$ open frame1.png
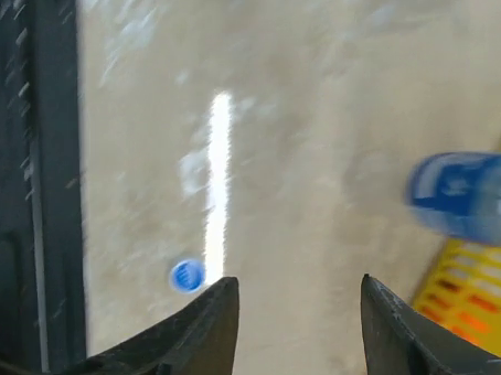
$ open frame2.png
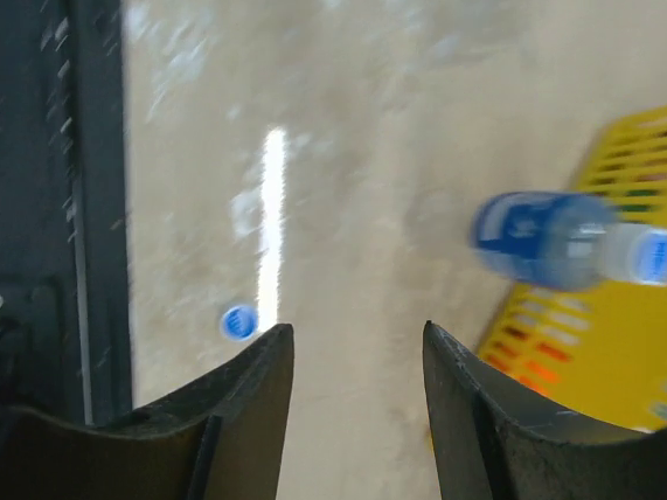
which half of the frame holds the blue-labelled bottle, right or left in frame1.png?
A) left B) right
B

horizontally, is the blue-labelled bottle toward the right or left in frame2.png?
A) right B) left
A

